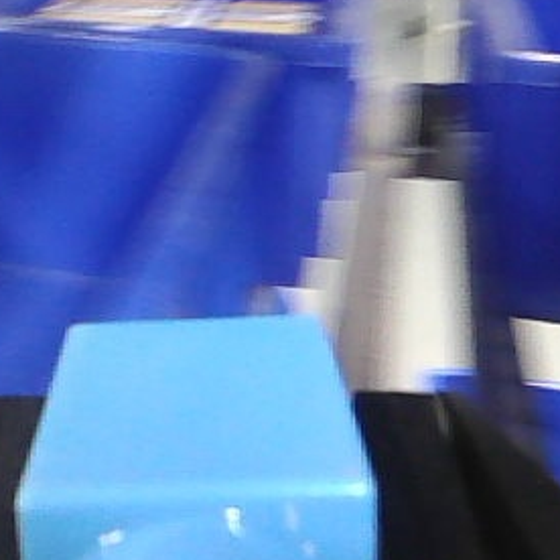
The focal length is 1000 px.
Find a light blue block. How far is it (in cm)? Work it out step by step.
Position in the image: (199, 498)
Edge pixels: (19, 516), (376, 516)
Apparent span = 376 - 19 = 357 px
Real span ≈ 3.0 cm
Distance = focal length × real span / apparent span = 1000 × 3.0 / 357 = 8.4 cm
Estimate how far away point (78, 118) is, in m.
0.590
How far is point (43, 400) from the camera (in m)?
0.106
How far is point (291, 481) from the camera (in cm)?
8.3
